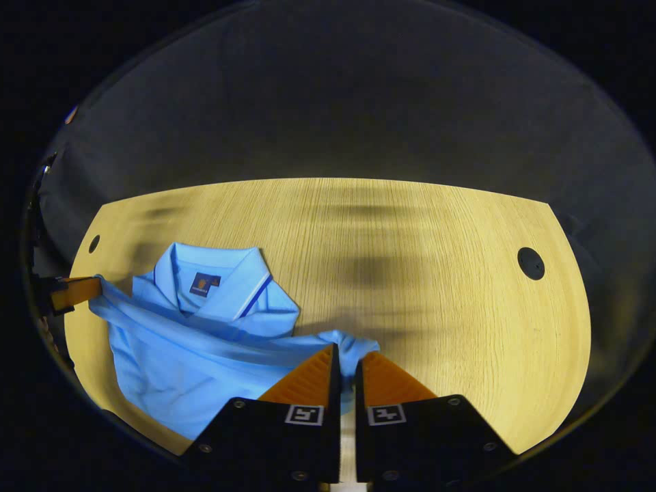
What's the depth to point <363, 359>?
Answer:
~117 mm
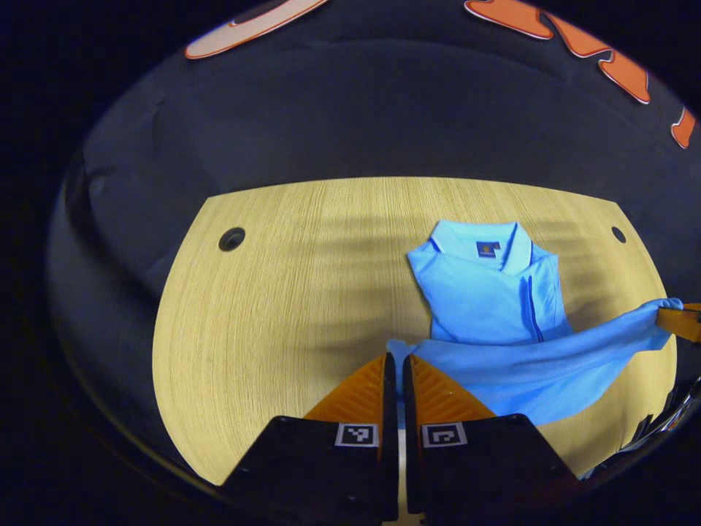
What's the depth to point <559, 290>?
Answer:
~251 mm
